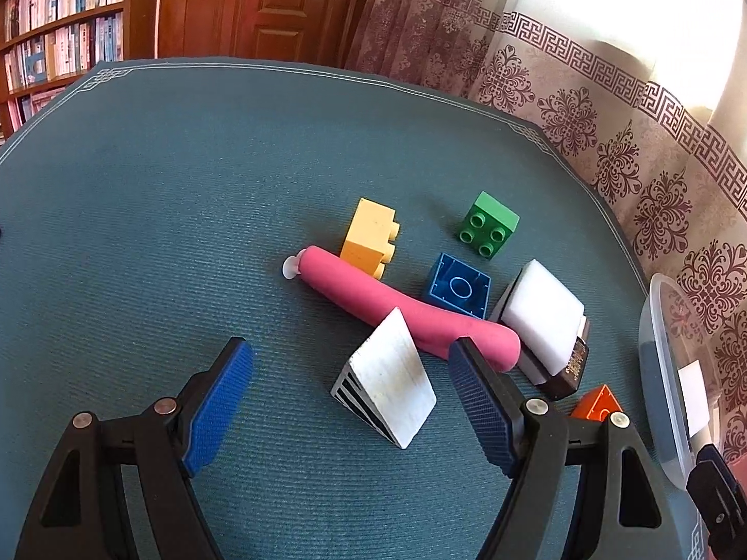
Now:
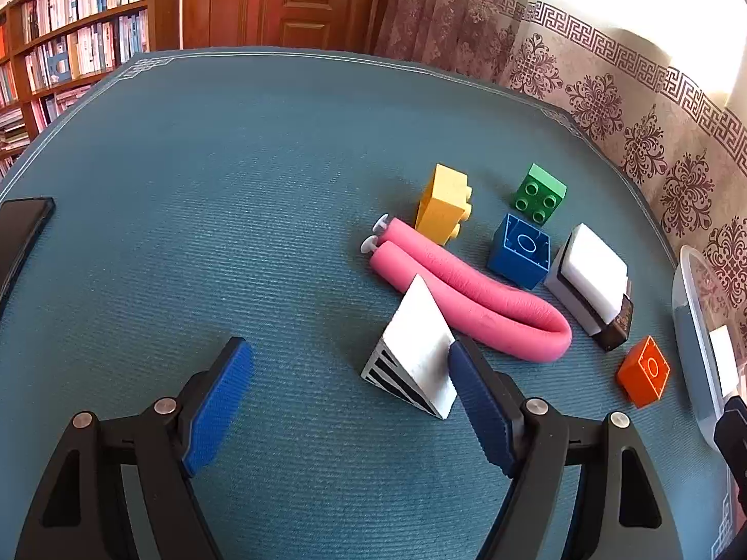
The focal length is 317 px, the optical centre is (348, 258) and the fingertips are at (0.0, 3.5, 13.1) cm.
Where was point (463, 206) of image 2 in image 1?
[382, 248]
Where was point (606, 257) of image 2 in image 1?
[559, 297]
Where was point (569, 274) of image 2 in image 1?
[511, 321]
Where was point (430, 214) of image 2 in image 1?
[348, 255]
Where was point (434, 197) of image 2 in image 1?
[348, 239]
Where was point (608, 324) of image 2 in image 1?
[555, 376]
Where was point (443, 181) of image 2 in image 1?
[363, 219]
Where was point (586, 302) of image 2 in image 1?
[529, 351]
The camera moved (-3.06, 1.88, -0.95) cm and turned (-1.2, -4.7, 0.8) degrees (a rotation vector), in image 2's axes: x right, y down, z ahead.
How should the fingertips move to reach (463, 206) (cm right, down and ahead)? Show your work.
Same point in image 1: (382, 248)
Lens distortion: too large to triangulate
Depth by eye ≈ 15.2 cm
Right of the camera ≈ 5.8 cm
Down from the camera ≈ -2.6 cm
From the fingertips = (right, down, depth) - fingertips = (5.8, -2.6, 15.2) - (0.0, 3.5, 13.1) = (5.8, -6.1, 2.1) cm
Is that point where the fingertips would close? no
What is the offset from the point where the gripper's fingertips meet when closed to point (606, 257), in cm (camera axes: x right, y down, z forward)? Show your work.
Same point in image 1: (559, 297)
Lens distortion: too large to triangulate
Depth by eye ≈ 15.4 cm
Right of the camera ≈ 16.6 cm
Down from the camera ≈ -0.1 cm
From the fingertips = (right, down, depth) - fingertips = (16.6, -0.1, 15.4) - (0.0, 3.5, 13.1) = (16.6, -3.6, 2.3) cm
Is that point where the fingertips would close? no
